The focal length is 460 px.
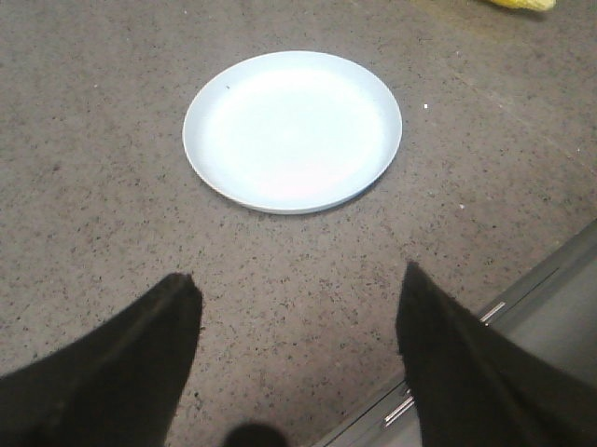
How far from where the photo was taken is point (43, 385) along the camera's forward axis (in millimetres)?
68

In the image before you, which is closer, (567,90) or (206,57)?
(567,90)

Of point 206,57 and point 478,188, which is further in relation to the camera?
point 206,57

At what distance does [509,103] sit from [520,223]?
12.7 cm

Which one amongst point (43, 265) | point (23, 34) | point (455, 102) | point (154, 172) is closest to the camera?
point (43, 265)

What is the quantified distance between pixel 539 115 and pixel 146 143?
343mm

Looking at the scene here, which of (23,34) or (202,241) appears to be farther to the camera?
(23,34)

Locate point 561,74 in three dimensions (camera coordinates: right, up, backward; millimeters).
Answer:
(243, 120, -427)

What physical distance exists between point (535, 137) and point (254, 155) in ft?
0.78

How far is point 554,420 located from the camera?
63 millimetres

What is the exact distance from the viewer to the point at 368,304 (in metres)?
0.31

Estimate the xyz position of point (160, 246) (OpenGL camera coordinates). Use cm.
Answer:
(-10.3, -3.3, -34.3)

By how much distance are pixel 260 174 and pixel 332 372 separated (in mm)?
164

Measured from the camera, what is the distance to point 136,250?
13.46 inches

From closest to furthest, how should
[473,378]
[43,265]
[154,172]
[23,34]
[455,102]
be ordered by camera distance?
[473,378]
[43,265]
[154,172]
[455,102]
[23,34]

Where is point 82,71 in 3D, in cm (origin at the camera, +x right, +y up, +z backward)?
(-21.7, 13.2, -46.3)

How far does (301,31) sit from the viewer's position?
1.584 ft

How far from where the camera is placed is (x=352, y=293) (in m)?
0.32

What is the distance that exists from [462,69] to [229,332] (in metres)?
0.32

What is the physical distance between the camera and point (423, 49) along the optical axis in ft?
1.50

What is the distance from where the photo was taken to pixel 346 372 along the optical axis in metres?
0.29

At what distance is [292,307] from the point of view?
31.1 centimetres

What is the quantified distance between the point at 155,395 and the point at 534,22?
1.692 ft
